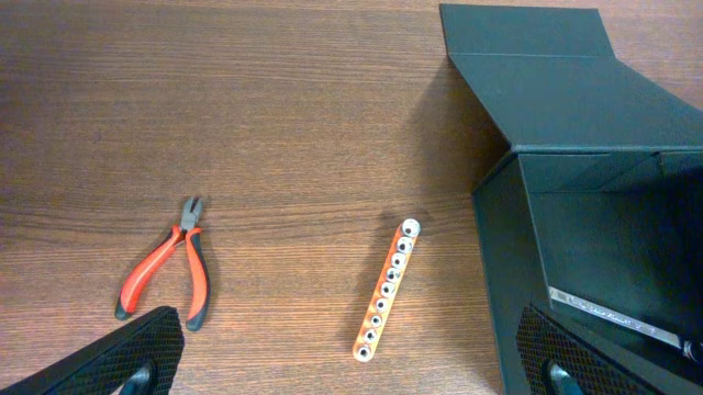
Can you estimate how far the container at [571, 99] is from the rail at [387, 288]?
[a] 37.9 cm [b] 10.4 cm [c] 16.0 cm [d] 24.6 cm
-> d
What's the distance from my viewpoint to the spot at pixel [186, 352]?
[a] 27.3 cm [b] 9.1 cm [c] 15.7 cm [d] 47.3 cm
-> a
Of the rail at [387, 288] and the spot at pixel [603, 209], which is a longer way from the camera?
[a] the rail at [387, 288] [b] the spot at pixel [603, 209]
-> b
How far into the scene is the container at [571, 99], counting from the camera?
[a] 65.7 cm [b] 92.4 cm [c] 46.7 cm [d] 33.1 cm
-> d
Give the depth of the spot at pixel [609, 257] relative to the camera.
[a] 60.0 cm [b] 9.7 cm [c] 32.7 cm [d] 17.8 cm
-> c
How far does the camera sit from the spot at pixel [568, 217]?
[a] 53.5 cm [b] 33.8 cm
-> b
